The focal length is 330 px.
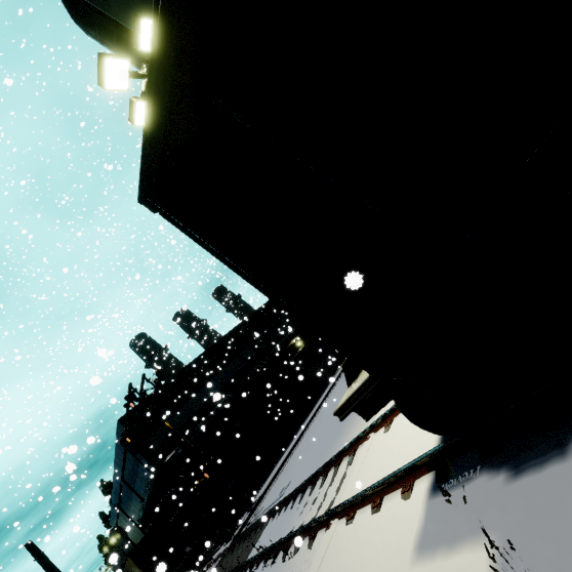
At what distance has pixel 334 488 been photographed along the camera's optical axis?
7.62m

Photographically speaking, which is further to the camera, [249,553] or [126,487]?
[126,487]

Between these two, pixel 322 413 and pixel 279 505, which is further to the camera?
pixel 322 413

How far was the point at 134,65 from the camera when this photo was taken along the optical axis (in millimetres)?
10968

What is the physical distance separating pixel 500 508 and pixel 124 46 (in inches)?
556

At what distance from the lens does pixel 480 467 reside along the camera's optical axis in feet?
10.7

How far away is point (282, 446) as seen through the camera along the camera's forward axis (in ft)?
87.3

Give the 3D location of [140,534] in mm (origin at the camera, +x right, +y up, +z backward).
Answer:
(-16129, -27998, -36697)

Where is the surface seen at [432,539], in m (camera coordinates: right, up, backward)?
(1.49, -2.58, -3.19)

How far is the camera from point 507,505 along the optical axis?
2611mm

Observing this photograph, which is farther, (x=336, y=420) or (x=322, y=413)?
(x=322, y=413)

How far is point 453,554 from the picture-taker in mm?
2809

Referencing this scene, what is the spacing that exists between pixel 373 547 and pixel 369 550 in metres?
0.09

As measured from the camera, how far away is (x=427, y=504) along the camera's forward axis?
3.63 meters

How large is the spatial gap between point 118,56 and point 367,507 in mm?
10544

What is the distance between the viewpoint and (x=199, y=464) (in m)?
23.6

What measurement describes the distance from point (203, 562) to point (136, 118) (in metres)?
23.6

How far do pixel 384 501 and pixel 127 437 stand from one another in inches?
718

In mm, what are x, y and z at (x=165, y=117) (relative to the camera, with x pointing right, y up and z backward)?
(-1188, 1670, -3374)

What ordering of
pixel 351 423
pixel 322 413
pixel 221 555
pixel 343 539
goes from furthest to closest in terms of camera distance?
1. pixel 322 413
2. pixel 221 555
3. pixel 351 423
4. pixel 343 539

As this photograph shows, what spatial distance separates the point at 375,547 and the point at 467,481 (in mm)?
1676

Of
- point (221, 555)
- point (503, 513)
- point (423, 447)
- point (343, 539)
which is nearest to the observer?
point (503, 513)

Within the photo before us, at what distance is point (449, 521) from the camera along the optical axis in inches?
123
